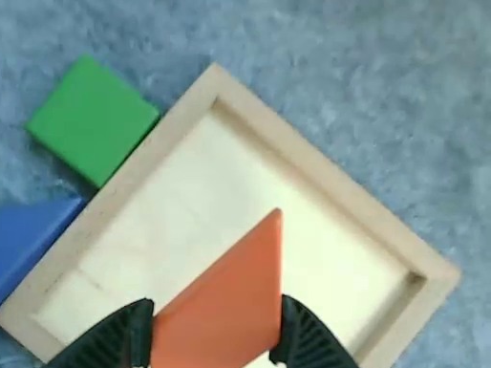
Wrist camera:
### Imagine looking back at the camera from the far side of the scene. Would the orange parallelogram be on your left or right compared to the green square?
left

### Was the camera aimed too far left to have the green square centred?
no

